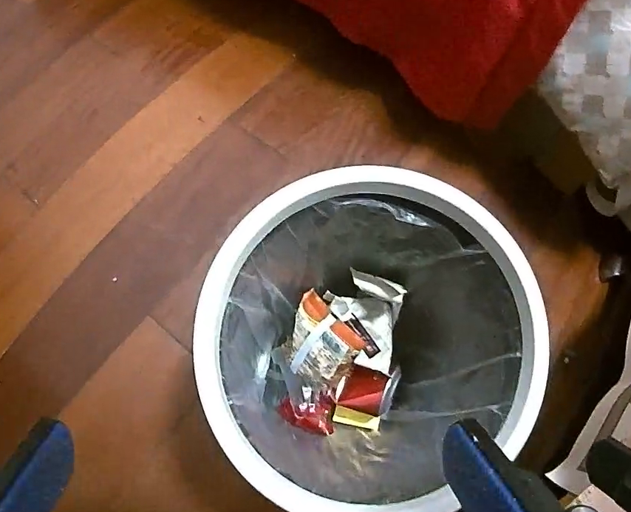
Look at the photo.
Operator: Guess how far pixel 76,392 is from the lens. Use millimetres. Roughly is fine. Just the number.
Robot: 490
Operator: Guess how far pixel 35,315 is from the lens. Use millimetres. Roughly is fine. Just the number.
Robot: 516
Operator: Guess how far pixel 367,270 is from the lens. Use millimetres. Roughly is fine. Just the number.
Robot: 412
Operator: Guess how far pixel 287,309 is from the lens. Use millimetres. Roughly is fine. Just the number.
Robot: 431
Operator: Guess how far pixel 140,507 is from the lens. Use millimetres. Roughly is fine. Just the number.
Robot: 453
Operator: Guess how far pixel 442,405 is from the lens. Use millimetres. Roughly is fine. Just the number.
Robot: 394
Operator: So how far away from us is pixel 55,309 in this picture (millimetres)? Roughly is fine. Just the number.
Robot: 523
